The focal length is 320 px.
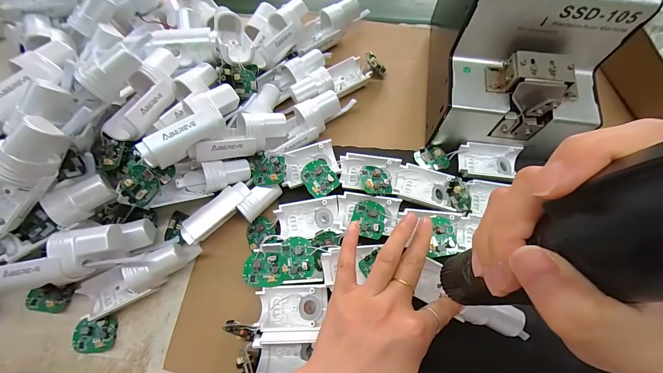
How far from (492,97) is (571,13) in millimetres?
75

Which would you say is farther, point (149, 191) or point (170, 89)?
point (170, 89)

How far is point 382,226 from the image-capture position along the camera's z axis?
0.907ft

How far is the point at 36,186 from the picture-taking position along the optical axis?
22.5 cm

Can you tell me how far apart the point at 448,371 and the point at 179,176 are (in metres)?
0.285

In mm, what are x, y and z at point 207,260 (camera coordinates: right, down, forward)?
(-118, 70, 299)

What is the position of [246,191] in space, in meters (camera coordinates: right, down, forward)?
(-0.078, 0.005, 0.291)

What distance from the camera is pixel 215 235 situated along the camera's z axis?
30.7 cm

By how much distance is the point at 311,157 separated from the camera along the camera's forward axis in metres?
0.317

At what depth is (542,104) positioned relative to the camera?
0.858ft

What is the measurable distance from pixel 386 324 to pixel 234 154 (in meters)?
0.190

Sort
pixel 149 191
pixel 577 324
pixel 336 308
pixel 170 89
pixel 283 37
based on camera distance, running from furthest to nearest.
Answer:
1. pixel 283 37
2. pixel 170 89
3. pixel 149 191
4. pixel 336 308
5. pixel 577 324

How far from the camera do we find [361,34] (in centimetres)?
39.7

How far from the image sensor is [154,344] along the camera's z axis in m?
0.271

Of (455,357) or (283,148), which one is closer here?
(455,357)

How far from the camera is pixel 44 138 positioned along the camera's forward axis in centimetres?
21.6

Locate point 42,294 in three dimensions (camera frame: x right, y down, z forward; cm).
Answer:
(-25.5, 9.5, 28.0)

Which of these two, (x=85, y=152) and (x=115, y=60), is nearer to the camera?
(x=115, y=60)

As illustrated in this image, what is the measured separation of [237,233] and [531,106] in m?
0.289

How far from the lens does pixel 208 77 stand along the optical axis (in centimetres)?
31.2

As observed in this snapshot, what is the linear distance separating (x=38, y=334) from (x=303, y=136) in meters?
0.290

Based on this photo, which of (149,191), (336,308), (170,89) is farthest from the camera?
(170,89)

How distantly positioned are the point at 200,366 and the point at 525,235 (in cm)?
27.1
